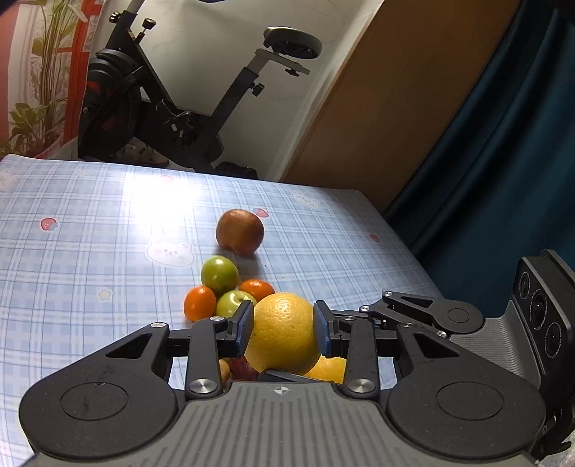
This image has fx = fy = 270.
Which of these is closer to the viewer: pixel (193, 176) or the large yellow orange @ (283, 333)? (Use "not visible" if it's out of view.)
large yellow orange @ (283, 333)
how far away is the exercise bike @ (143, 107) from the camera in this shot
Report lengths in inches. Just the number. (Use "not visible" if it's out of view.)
35.4
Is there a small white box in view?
No.
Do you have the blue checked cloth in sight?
Yes.
